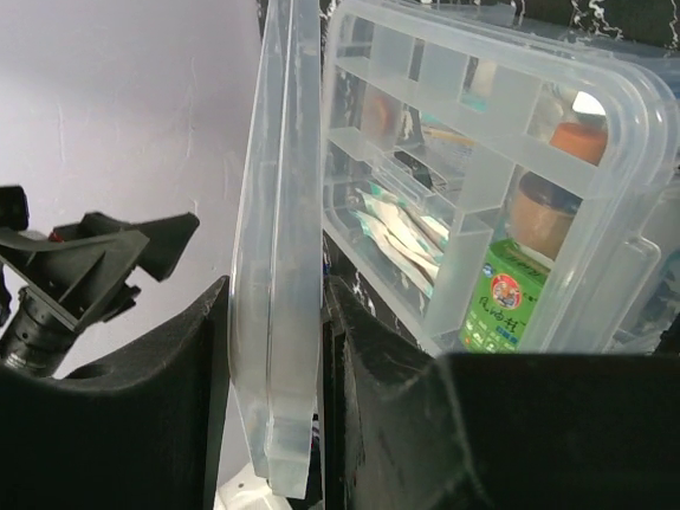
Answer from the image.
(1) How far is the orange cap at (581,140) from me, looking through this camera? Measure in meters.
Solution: In this image, the depth of the orange cap at (581,140) is roughly 0.150 m.
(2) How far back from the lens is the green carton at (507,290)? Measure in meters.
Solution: The camera is separated from the green carton at (507,290) by 0.192 m.
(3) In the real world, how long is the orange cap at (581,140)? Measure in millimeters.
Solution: From one end to the other, the orange cap at (581,140) is roughly 16 mm.
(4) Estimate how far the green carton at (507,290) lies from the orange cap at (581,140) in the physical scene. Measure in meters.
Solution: A straight line from the orange cap at (581,140) to the green carton at (507,290) would be 0.069 m long.
